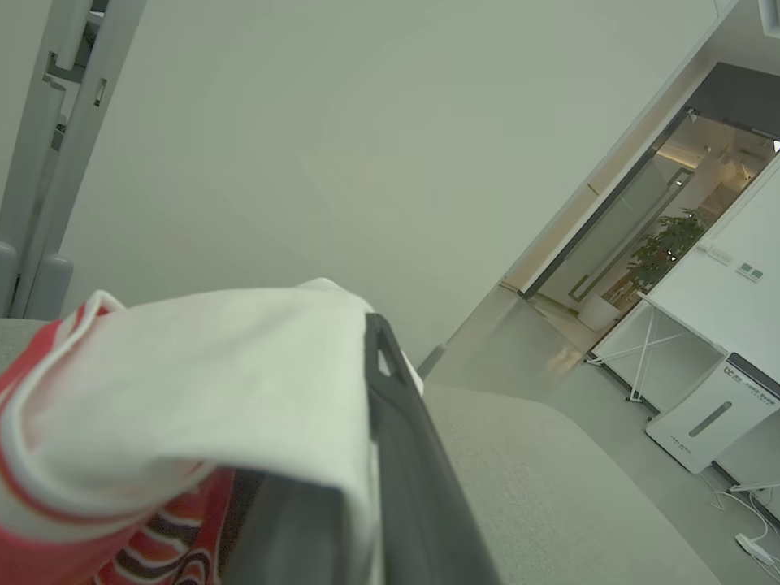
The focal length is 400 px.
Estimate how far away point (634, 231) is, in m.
3.74
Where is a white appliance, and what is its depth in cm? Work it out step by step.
Position in the image: (734, 396)
Endpoints: (668, 451), (763, 374)
Span in the image = √((763 - 668)² + (451 - 374)²) = 122 px
Real span ≈ 64.6 cm
Distance = focal length × real span / span in the image = 400 × 64.6 / 122 = 211.8 cm
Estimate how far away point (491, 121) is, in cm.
72.9
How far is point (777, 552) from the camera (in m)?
1.86
